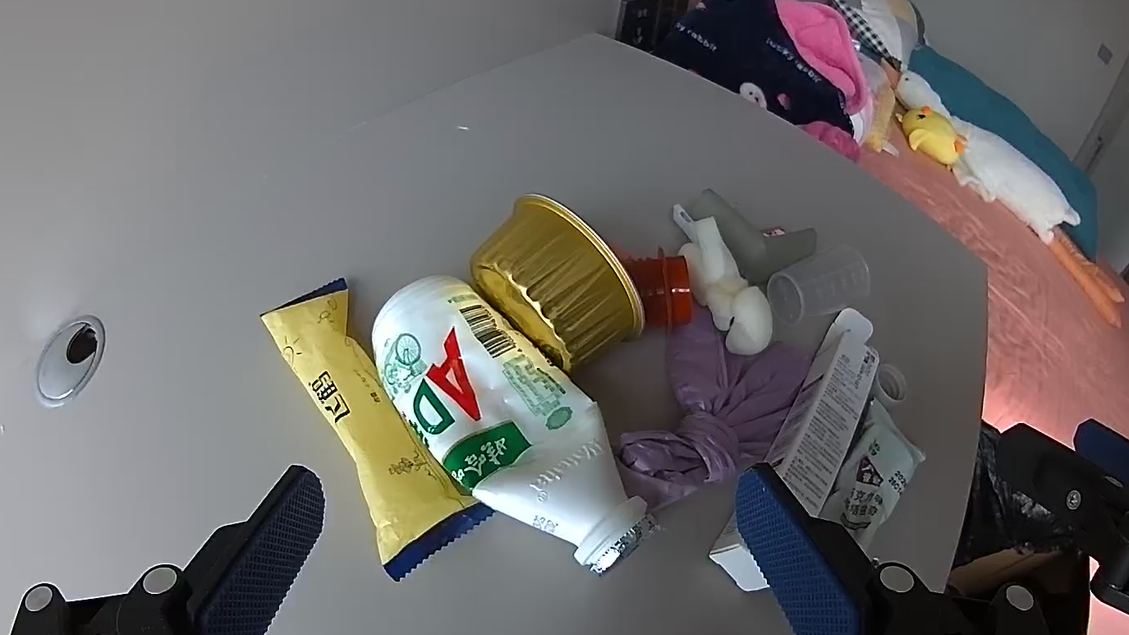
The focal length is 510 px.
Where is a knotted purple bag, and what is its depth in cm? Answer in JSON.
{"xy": [710, 408], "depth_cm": 21.2}
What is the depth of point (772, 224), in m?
0.320
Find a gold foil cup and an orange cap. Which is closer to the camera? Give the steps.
Gold foil cup: at (554, 285), depth ≈ 18.9 cm
Orange cap: at (665, 292), depth ≈ 22.3 cm
Compare the depths: 18.9 < 22.3
Answer: gold foil cup
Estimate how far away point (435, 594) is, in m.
0.173
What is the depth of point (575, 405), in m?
0.194
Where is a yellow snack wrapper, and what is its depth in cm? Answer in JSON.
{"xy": [366, 418], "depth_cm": 18.6}
